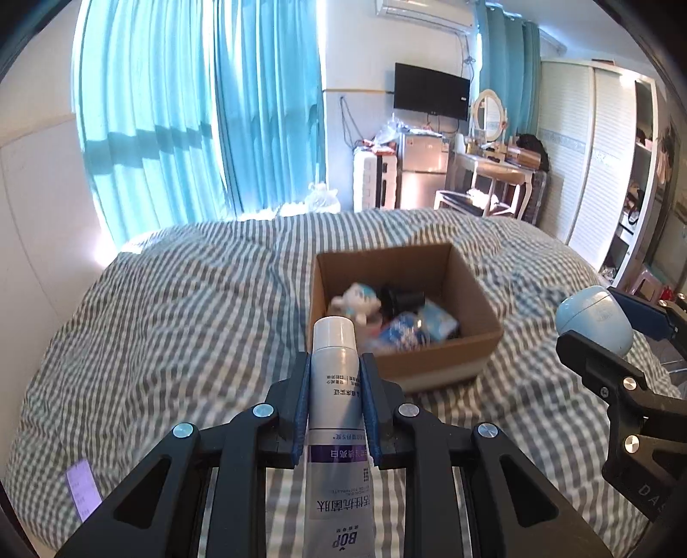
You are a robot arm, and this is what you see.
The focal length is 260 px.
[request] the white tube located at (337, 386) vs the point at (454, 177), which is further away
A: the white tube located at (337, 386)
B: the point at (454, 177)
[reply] B
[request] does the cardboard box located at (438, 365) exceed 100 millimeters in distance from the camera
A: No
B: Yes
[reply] B
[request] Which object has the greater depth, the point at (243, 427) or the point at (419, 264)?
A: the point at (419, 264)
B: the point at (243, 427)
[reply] A
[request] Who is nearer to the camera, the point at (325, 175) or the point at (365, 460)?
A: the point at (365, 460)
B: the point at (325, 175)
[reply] A
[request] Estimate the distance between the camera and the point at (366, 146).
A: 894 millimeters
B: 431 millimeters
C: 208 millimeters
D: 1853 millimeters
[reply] D
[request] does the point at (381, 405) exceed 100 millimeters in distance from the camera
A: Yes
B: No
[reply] B
